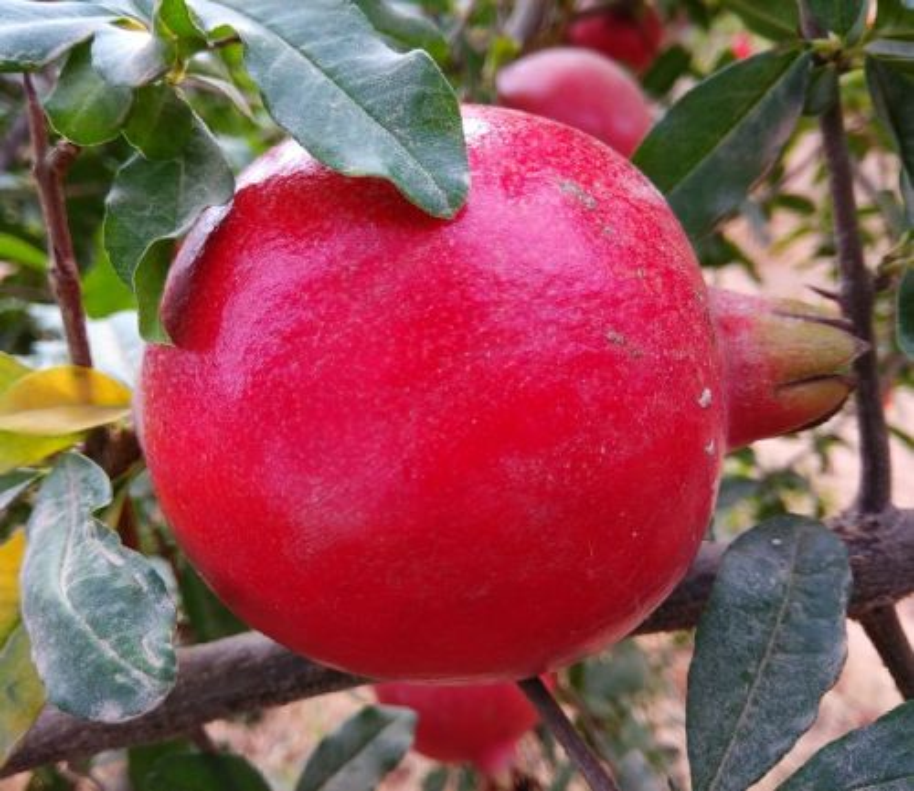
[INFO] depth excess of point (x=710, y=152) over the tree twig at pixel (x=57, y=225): 4.5 cm
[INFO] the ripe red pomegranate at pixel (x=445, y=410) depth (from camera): 24.3 cm
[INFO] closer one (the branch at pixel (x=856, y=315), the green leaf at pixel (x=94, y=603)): the green leaf
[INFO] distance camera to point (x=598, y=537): 25.1 cm
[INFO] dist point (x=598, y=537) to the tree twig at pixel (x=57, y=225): 10.6 cm
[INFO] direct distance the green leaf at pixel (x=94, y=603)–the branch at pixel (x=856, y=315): 15.1 cm
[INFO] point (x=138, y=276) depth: 25.8 cm
